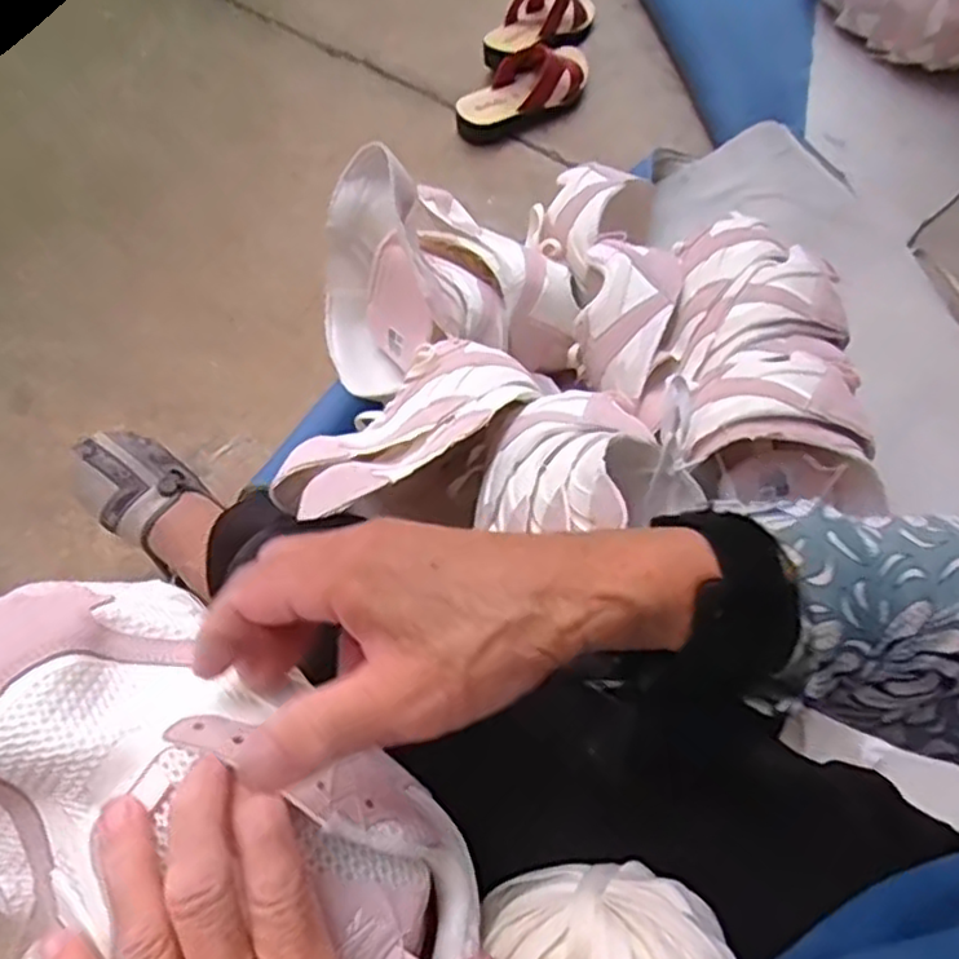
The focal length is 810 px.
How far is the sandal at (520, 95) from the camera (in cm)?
115.3
